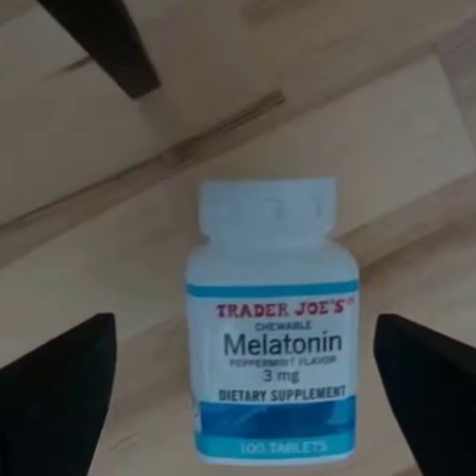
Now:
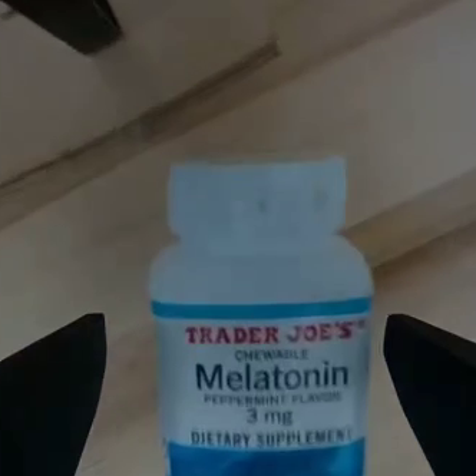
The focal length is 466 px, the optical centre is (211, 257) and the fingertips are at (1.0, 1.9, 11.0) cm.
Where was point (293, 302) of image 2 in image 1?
[298, 284]
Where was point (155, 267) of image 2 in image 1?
[191, 258]
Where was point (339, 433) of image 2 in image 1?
[335, 390]
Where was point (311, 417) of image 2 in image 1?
[314, 377]
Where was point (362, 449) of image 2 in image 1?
[353, 405]
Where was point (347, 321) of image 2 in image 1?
[340, 299]
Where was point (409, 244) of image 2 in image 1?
[386, 249]
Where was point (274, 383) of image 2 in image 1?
[285, 349]
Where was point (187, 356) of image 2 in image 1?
[217, 327]
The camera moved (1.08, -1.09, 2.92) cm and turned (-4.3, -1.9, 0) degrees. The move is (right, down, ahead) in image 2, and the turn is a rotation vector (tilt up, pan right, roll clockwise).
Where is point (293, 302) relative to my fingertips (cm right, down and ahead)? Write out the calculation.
In image 1: (298, 284)
Lens distortion: small
Without the rotation = (298, 284) rotated by (4.3, 1.9, 0) degrees = (314, 249)
Shift in y = 249 - 302 = -53 px
Pixels from centre = 249 - 257 = -8 px
Depth = (focal length · move down - pixels from centre · move ahead) / shift = (466 · (-1.09) - (-8) · 2.92) / (-53) = (-507.94 - (-23.36)) / (-53) = -484.58 / (-53) = 9.1 cm
Right of the camera = (x - centre x) · depth / focal length = (293 - 211) · 9.1 / 466 = 1.6 cm
Down from the camera = (y - centre y) · depth / focal length = (302 - 257) · 9.1 / 466 = 0.9 cm
From the fingertips = (right, down, depth) - fingertips = (1.6, 0.9, 9.1) - (1.0, 1.9, 11.0) = (0.6, -1.0, -1.9) cm
If I closed now, would that point be between the fingertips? maybe
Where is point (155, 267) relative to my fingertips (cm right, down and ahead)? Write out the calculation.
In image 1: (191, 258)
Lens distortion: small
Without the rotation = (191, 258) rotated by (4.3, 1.9, 0) degrees = (206, 223)
Shift in x = 206 - 155 = 51 px
Pixels from centre = 206 - 211 = -5 px
Depth = (focal length · move right - pixels from centre · move ahead) / shift = (466 · 1.08 - (-5) · 2.92) / 51 = (503.28 - (-14.6)) / 51 = 517.88 / 51 = 10.2 cm
Right of the camera = (x - centre x) · depth / focal length = (155 - 211) · 10.2 / 466 = -1.2 cm
Down from the camera = (y - centre y) · depth / focal length = (267 - 257) · 10.2 / 466 = 0.2 cm
From the fingertips = (right, down, depth) - fingertips = (-1.2, 0.2, 10.2) - (1.0, 1.9, 11.0) = (-2.2, -1.7, -0.8) cm
If I closed now, would that point be between the fingertips? no
